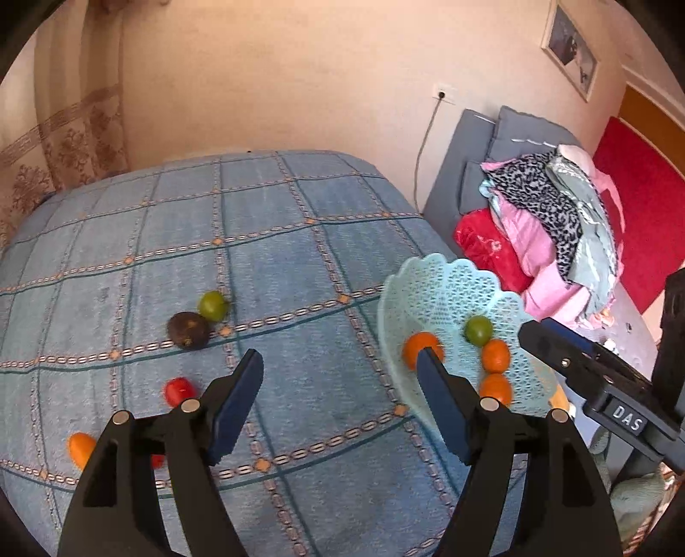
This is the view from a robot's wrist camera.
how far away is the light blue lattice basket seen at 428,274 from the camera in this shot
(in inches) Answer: 10.6 in
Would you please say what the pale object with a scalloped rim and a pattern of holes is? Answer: It is an openwork basket holding some small round items.
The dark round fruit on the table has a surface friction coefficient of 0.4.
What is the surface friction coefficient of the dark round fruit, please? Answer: 0.4
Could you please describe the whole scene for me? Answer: A cloth-covered table holds a few small fruit-like items, with more of them gathered in a container on the right. Behind it, a pile of clothes and fabric rests on a grey seat near a plain wall. Dark gripper fingers reach in from the bottom and right of the view.
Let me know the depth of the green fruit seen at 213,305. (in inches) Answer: 8.8 in
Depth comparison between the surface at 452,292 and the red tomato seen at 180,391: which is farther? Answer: the surface at 452,292
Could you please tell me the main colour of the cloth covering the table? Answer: Blue
